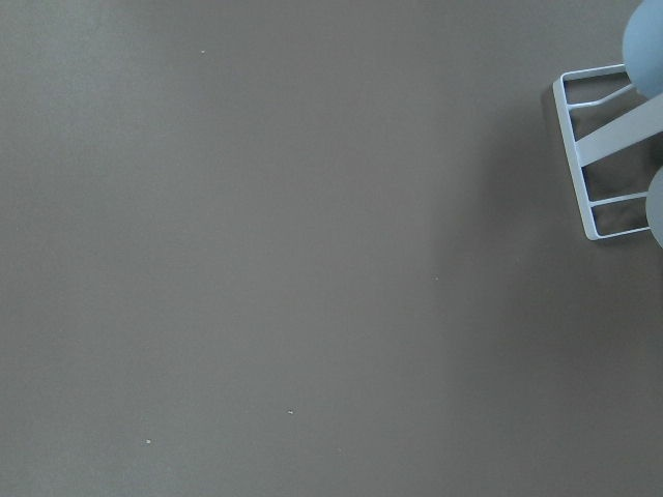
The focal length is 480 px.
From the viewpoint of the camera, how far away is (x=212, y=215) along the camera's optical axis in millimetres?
376

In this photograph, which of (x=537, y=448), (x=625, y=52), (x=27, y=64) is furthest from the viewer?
(x=27, y=64)

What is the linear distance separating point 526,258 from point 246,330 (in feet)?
0.735

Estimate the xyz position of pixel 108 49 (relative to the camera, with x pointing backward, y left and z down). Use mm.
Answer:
(-387, 180, -163)

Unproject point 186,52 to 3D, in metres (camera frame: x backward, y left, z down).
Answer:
(-0.387, 0.117, -0.160)

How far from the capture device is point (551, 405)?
0.365 metres

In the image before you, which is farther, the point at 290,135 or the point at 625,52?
the point at 290,135

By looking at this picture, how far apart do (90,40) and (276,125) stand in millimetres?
166

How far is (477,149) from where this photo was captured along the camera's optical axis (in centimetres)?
38.1

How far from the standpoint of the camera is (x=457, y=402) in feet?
1.198

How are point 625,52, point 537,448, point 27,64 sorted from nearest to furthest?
point 625,52
point 537,448
point 27,64

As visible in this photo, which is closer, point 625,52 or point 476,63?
point 625,52

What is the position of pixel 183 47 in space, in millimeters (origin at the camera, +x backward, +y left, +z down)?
(-387, 119, -165)

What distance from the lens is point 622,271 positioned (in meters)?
0.374

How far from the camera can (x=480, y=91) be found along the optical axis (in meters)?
0.385

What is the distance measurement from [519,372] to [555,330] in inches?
1.68

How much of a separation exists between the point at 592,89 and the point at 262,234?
0.288 meters

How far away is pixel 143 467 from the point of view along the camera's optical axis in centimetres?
36.0

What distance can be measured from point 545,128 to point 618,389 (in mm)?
210

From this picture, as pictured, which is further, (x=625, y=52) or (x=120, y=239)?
(x=120, y=239)

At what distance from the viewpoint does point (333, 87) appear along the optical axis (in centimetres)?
38.5

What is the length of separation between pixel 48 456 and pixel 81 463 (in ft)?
0.085

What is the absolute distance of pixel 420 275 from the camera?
373 millimetres
